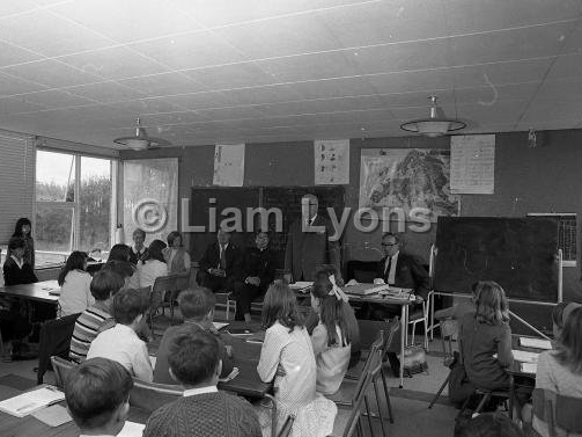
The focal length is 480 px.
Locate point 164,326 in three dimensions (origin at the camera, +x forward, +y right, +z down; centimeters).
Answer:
(657, -172, 147)

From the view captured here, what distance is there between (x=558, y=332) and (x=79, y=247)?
25.6 feet

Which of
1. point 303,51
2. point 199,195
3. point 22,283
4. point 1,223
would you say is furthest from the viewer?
point 199,195

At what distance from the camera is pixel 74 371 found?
1.55m

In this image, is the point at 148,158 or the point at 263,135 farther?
the point at 148,158

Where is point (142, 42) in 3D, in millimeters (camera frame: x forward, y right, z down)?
(3219, -993, -1179)

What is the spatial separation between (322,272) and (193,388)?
2.03 meters

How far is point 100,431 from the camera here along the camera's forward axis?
59.6 inches

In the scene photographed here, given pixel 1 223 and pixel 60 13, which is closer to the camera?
pixel 60 13

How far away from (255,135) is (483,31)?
445 centimetres

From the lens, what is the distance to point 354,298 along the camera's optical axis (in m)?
4.76

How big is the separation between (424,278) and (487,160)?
2001 millimetres

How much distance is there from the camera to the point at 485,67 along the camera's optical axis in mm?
3639

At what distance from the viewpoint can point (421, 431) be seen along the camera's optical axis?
3.50 metres

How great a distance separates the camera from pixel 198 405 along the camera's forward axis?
153cm

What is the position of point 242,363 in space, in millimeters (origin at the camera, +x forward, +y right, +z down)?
(2717, -275, 815)

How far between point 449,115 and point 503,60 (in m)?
1.91

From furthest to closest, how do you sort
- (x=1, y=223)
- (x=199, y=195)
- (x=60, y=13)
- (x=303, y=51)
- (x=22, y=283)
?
(x=199, y=195) → (x=1, y=223) → (x=22, y=283) → (x=303, y=51) → (x=60, y=13)

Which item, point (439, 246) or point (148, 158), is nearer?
point (439, 246)

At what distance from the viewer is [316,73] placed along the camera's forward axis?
3.87 m

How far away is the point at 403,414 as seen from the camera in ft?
12.5

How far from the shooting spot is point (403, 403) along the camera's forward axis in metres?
4.02

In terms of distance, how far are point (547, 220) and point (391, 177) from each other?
2.14 meters
